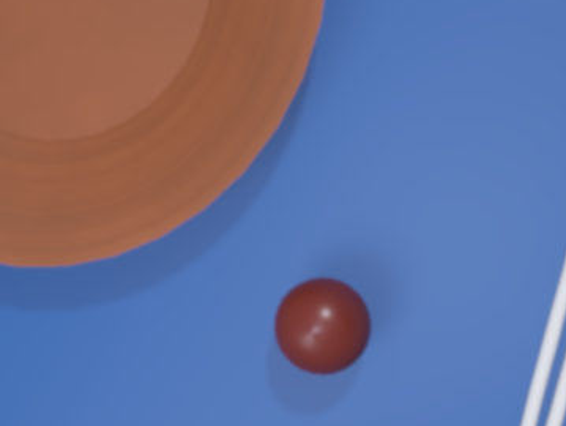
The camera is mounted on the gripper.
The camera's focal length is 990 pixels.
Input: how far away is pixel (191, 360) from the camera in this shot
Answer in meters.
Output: Pixel (191, 360) sits about 0.311 meters away.
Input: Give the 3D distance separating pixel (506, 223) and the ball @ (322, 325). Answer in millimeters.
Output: I'd say 63 millimeters.
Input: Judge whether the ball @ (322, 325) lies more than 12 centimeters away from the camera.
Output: Yes
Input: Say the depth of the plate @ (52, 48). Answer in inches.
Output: 12.5 inches.
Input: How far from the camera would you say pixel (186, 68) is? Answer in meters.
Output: 0.305 meters or so.
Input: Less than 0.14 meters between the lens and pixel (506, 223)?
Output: No
